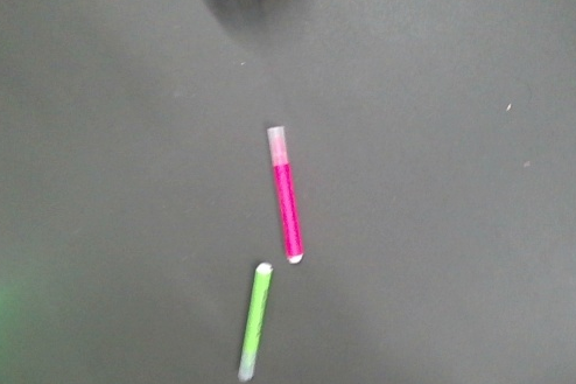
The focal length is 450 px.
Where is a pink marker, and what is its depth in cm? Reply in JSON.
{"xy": [283, 174], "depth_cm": 43.7}
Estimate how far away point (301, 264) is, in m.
0.47
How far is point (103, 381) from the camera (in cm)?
53.2
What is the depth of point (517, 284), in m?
0.44
